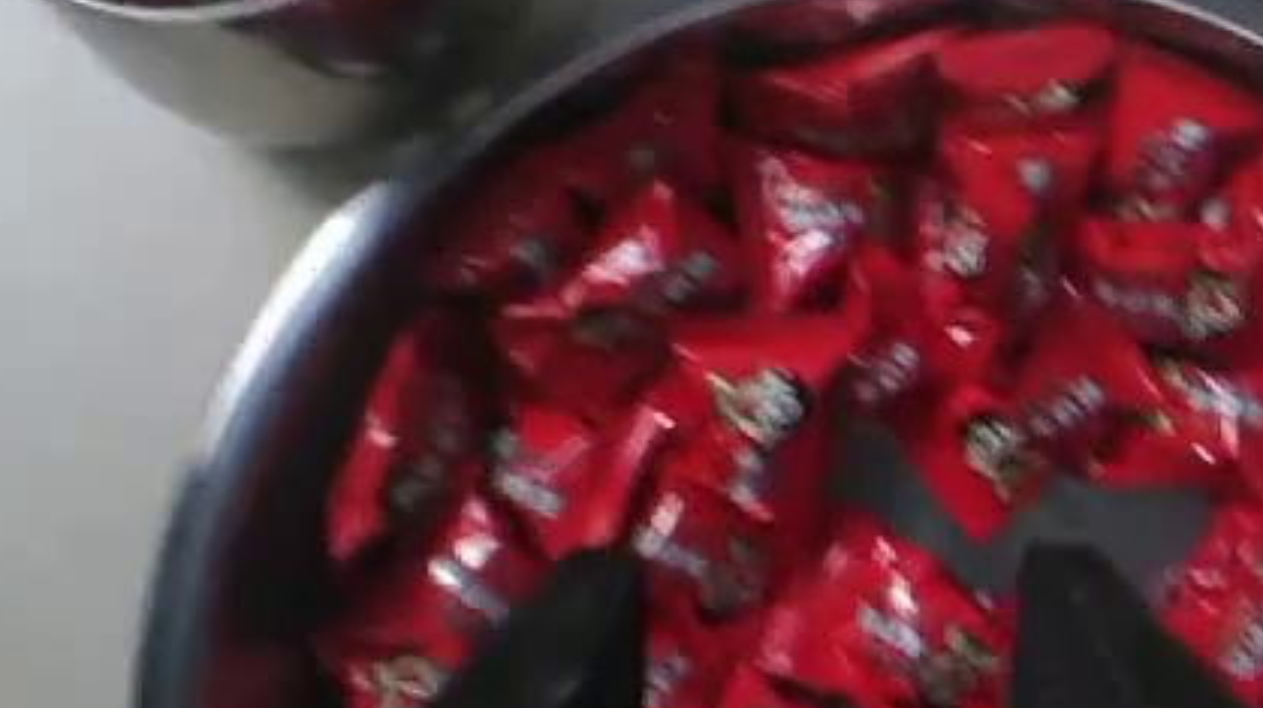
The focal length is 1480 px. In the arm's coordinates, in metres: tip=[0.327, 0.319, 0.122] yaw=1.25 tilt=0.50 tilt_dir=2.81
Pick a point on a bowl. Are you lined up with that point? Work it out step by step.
Bowl: at (239, 576)
Where the gripper would land: (815, 560)
Gap right in the image ≈ -0.085 m
Gap up in the image ≈ -0.002 m
Image right, in the arm's axes = (cos(yaw), sin(yaw)) = (cos(1.25), sin(1.25)) = (0.315, 0.949)
Image up, in the arm's axes = (-sin(yaw), cos(yaw)) = (-0.949, 0.315)
Move = gap right × image right + gap up × image up = -0.085 × (0.315, 0.949) + (-0.002) × (-0.949, 0.315) = (-0.025, -0.081) m
Target = tip + move = (0.327, 0.319) + (-0.025, -0.081) = (0.302, 0.238) m
Length of the move = √((-0.025)² + (-0.081)²) = 0.085 m
Lined up (within 0.02 m)? 0.085 ≥ 0.02, so no
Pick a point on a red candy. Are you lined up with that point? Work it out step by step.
Red candy: at (1186, 122)
Where the gripper would land: (815, 560)
Gap right in the image ≈ 0.061 m
Gap up in the image ≈ 0.074 m
Image right, in the arm's axes = (cos(yaw), sin(yaw)) = (cos(1.25), sin(1.25)) = (0.315, 0.949)
Image up, in the arm's axes = (-sin(yaw), cos(yaw)) = (-0.949, 0.315)
Move = gap right × image right + gap up × image up = 0.061 × (0.315, 0.949) + 0.074 × (-0.949, 0.315) = (-0.051, 0.081) m
Target = tip + move = (0.327, 0.319) + (-0.051, 0.081) = (0.276, 0.400) m
Length of the move = √((-0.051)² + 0.081²) = 0.096 m
Lined up (within 0.02 m)? 0.096 ≥ 0.02, so no
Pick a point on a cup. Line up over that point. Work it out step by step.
Cup: at (314, 61)
Where the gripper would land: (815, 560)
Gap right in the image ≈ -0.071 m
Gap up in the image ≈ 0.070 m
Image right, in the arm's axes = (cos(yaw), sin(yaw)) = (cos(1.25), sin(1.25)) = (0.315, 0.949)
Image up, in the arm's axes = (-sin(yaw), cos(yaw)) = (-0.949, 0.315)
Move = gap right × image right + gap up × image up = -0.071 × (0.315, 0.949) + 0.070 × (-0.949, 0.315) = (-0.089, -0.045) m
Target = tip + move = (0.327, 0.319) + (-0.089, -0.045) = (0.238, 0.274) m
Length of the move = √((-0.089)² + (-0.045)²) = 0.100 m
Lined up to begin with (within 0.02 m)? 0.100 ≥ 0.02, so no
